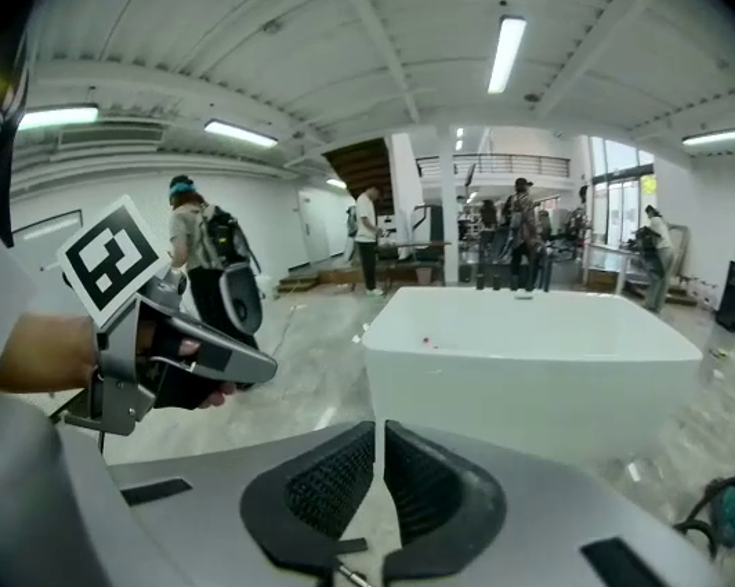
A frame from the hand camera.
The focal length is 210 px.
(1) The spot at pixel (x=339, y=376) is how far from the camera (cm)? Return JSON.
Solution: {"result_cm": 148}
(2) Tell me which of the spot at pixel (x=310, y=187) and the spot at pixel (x=437, y=209) sits nearer to the lens. Return JSON.
Solution: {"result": "spot at pixel (x=437, y=209)"}
(3) Which of the spot at pixel (x=206, y=176) and the spot at pixel (x=259, y=403) is the camera farther from? Return JSON.
Solution: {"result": "spot at pixel (x=206, y=176)"}
(4) Distance between the spot at pixel (x=339, y=376) and the spot at pixel (x=259, y=403) please
(Unit: cm) Return JSON.
Solution: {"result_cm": 61}
(5) Find the distance between the spot at pixel (x=357, y=300) and the camera. (Unit: cm) Return JSON.
Solution: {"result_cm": 324}
